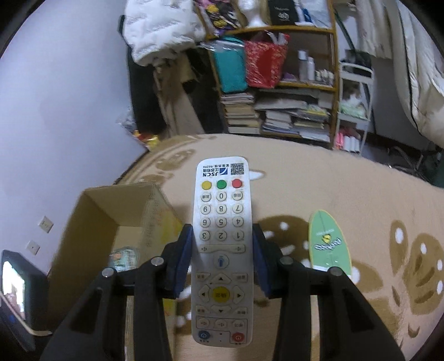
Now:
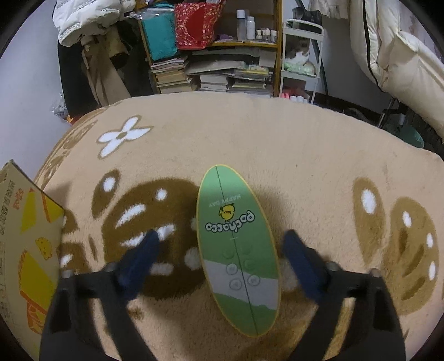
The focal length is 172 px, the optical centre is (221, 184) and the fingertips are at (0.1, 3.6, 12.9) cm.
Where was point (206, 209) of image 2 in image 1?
[314, 236]
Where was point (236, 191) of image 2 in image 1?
[331, 226]
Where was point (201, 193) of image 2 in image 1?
[312, 226]
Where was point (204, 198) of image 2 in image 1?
[313, 229]
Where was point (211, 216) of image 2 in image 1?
[317, 240]
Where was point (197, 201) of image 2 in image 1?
[309, 231]
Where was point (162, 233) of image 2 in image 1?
[285, 250]
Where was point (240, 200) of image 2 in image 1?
[333, 232]
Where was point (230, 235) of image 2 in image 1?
[328, 251]
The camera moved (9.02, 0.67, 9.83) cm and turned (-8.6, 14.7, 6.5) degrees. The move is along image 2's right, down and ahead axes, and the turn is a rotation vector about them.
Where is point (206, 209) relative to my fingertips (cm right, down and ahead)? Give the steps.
Same point in image 1: (314, 236)
Lens distortion: too large to triangulate
Depth by eye ~ 13.9 cm
Right of the camera = (x - centre x) * depth / focal length = (206 - 221) * 13.9 / 172 = -1.2 cm
Down from the camera = (y - centre y) * depth / focal length = (209 - 184) * 13.9 / 172 = 2.0 cm
From the fingertips = (right, down, depth) - fingertips = (-1.2, 2.0, 13.9) - (0.1, 3.6, 12.9) = (-1.3, -1.6, 1.0) cm
Is that point where the fingertips would close? maybe
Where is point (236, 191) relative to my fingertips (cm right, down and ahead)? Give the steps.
Same point in image 1: (331, 226)
Lens distortion: too large to triangulate
Depth by eye ~ 14.2 cm
Right of the camera = (x - centre x) * depth / focal length = (236 - 221) * 14.2 / 172 = 1.2 cm
Down from the camera = (y - centre y) * depth / focal length = (191 - 184) * 14.2 / 172 = 0.6 cm
From the fingertips = (right, down, depth) - fingertips = (1.2, 0.6, 14.2) - (0.1, 3.6, 12.9) = (1.1, -3.0, 1.3) cm
Is that point where the fingertips would close? no
